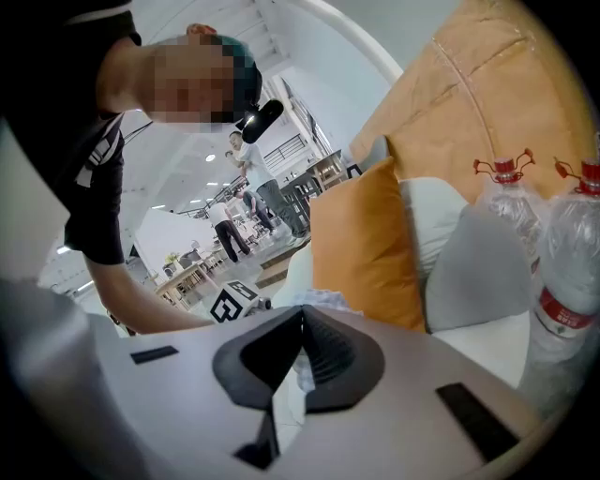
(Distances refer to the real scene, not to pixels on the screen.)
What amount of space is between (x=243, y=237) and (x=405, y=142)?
3.37 metres

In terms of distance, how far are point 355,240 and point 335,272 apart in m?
0.11

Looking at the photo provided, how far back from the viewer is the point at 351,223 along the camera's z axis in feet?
1.24

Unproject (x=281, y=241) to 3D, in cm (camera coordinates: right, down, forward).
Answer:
(-32.5, 4.4, 240.4)

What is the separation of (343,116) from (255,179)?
1331 millimetres

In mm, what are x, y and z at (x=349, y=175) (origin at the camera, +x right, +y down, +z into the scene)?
(491, -639, 1315)

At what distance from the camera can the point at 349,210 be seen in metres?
0.39

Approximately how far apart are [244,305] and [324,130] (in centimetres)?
317.4

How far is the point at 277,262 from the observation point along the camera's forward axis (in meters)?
1.92

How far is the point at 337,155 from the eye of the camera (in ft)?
5.92

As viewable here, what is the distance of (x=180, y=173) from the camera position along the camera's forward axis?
468.1cm

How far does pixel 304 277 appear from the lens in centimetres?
66.8

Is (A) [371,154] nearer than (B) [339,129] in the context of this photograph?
Yes

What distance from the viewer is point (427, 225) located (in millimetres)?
310

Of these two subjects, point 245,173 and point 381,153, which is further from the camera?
point 245,173

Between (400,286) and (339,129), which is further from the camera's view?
(339,129)

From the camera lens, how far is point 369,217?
13.83 inches

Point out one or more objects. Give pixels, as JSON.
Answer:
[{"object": "grey cushion", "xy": [475, 266]}]
